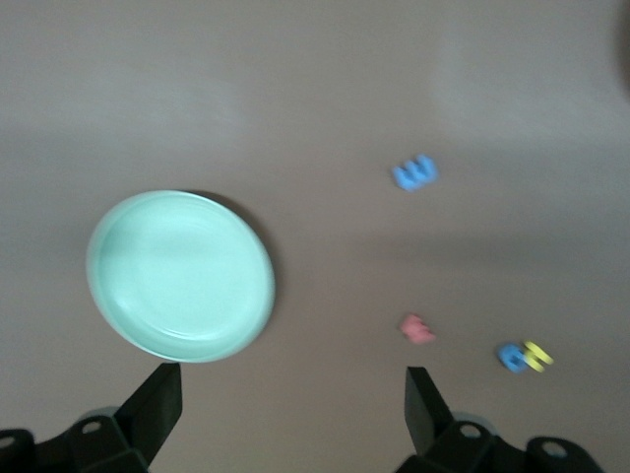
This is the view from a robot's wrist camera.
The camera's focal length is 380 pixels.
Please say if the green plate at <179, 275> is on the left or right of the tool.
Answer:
Left
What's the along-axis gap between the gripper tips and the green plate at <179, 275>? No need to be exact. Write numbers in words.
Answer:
Eleven inches
